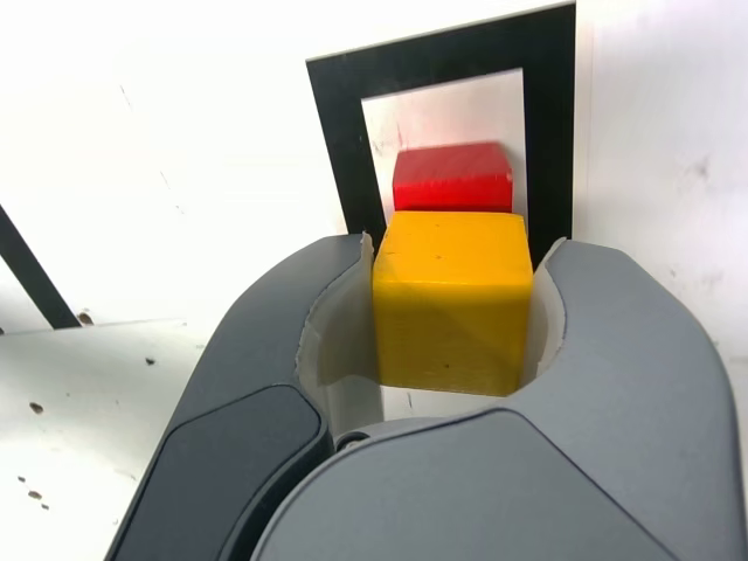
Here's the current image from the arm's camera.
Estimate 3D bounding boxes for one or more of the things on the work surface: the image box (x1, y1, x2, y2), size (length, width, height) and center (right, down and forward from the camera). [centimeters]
red wooden block: [393, 143, 513, 213]; [3.9, 1.3, 4.1]; [2.8, -4.0, 16.9] cm

